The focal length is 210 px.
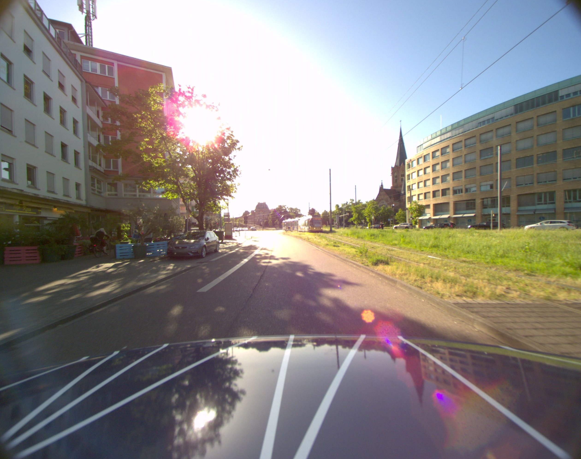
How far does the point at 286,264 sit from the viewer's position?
9.03 meters

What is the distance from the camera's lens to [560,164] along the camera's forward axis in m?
36.3

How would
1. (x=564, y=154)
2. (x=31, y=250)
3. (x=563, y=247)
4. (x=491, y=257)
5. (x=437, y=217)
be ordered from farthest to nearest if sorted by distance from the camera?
(x=437, y=217), (x=564, y=154), (x=31, y=250), (x=563, y=247), (x=491, y=257)

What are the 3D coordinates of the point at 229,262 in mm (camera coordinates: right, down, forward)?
(-3001, 1606, 10304)

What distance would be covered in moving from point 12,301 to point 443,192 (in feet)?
223

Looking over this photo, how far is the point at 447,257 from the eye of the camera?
8.72 m

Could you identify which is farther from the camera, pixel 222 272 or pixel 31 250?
pixel 31 250

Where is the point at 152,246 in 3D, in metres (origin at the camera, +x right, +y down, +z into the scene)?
(-7.81, 0.97, 11.98)

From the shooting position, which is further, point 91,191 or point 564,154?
point 564,154

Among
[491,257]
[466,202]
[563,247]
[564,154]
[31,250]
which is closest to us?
[491,257]

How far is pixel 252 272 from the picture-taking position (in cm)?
782

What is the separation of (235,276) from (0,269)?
11154 mm

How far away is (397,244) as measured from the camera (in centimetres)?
1394

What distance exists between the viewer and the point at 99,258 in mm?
12224

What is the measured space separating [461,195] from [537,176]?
12141 mm

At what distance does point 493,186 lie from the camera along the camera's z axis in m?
43.6

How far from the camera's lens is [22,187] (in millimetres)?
13569

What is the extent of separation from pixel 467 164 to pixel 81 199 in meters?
67.8

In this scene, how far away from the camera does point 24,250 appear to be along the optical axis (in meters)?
10.1

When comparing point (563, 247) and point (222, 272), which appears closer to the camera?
point (222, 272)

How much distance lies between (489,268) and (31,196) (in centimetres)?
2252

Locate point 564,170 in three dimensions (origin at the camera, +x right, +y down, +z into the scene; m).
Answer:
(47.63, -10.23, 36.06)

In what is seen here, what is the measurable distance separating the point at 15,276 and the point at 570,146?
2608 inches
